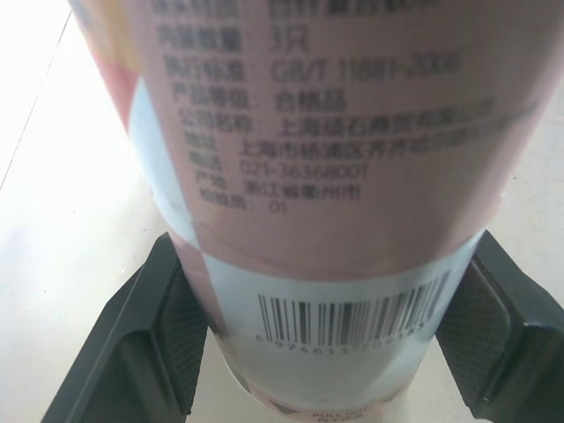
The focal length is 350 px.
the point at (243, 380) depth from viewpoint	74 millimeters
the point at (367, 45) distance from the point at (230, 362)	66 millimeters
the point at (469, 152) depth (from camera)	46 millimeters
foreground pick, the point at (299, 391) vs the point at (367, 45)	The point at (367, 45)
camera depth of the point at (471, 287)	62 millimeters
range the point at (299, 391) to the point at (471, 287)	37 millimeters
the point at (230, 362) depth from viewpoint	74 millimeters
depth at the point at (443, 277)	55 millimeters
